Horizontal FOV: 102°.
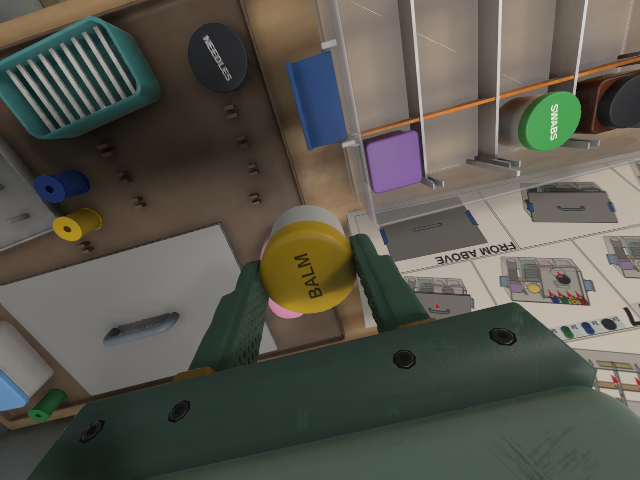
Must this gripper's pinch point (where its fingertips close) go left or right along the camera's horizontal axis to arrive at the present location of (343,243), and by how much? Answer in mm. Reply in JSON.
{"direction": "right", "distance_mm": 18}

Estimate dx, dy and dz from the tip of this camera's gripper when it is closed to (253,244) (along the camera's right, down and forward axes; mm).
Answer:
(-79, -7, 186)

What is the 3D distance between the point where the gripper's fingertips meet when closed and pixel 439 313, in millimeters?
157

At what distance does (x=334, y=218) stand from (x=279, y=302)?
6.1 centimetres

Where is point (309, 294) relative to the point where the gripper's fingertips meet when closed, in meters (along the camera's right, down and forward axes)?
(0.001, 0.016, -0.011)

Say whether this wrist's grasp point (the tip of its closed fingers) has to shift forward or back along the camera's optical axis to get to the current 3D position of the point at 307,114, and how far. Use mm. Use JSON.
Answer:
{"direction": "forward", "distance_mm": 50}

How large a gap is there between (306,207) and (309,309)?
62 mm

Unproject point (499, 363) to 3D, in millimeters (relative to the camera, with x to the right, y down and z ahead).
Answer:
(34, 23, 49)

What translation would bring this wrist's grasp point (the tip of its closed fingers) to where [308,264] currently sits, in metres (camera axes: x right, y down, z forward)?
(0.001, -0.001, -0.019)

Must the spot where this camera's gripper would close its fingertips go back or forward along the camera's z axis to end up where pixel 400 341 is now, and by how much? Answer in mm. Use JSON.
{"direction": "back", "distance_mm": 93}

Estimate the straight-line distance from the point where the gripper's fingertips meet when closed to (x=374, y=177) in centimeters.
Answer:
14.8

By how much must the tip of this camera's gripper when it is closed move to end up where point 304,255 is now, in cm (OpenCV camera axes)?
(-0.1, -0.5, -2.1)

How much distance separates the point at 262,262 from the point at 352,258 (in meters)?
0.046

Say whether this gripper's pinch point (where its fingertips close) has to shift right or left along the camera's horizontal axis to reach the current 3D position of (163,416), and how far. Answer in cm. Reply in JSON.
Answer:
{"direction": "left", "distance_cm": 2.8}

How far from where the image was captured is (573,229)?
0.880 feet

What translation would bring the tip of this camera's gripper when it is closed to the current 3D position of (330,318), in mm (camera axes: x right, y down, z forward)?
(22, 105, 242)

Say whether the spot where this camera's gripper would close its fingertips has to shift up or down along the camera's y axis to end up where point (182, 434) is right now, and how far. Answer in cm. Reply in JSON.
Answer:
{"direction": "down", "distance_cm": 2.6}

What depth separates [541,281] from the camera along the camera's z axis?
0.244m

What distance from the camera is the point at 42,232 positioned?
30.2 cm

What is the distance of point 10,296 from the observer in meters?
0.337
